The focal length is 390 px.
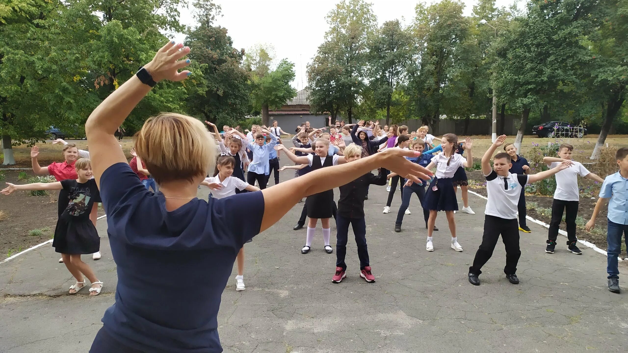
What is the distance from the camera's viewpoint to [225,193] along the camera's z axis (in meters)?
5.61

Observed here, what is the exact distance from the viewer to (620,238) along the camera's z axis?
5078mm

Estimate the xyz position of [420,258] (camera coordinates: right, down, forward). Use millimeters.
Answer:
(1735, 1338, 6359)

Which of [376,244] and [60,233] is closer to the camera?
[60,233]

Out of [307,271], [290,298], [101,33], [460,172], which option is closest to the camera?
[290,298]

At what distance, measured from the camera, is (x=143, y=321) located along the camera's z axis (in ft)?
4.34

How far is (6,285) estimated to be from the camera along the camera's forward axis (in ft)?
17.6

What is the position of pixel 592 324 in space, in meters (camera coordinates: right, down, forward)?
(2.97, 1.58, 4.16)

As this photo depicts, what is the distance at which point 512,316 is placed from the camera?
434 centimetres

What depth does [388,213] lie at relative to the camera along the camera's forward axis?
31.8 ft

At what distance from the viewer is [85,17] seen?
18.6m

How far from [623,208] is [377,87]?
35006 mm

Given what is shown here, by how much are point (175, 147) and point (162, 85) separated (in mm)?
21624

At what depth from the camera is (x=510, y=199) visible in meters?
5.23

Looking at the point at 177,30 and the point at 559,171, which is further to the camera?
the point at 177,30

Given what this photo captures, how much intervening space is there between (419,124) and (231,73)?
23.6 m

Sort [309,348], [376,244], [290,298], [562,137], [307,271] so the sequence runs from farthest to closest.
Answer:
[562,137] → [376,244] → [307,271] → [290,298] → [309,348]

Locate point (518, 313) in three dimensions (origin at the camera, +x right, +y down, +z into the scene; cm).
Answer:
(233, 156, 443)

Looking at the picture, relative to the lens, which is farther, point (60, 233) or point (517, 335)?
point (60, 233)

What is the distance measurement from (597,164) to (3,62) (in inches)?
901

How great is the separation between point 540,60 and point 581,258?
59.3 ft

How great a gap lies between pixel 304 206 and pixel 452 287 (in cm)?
399

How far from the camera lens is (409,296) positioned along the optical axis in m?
4.88
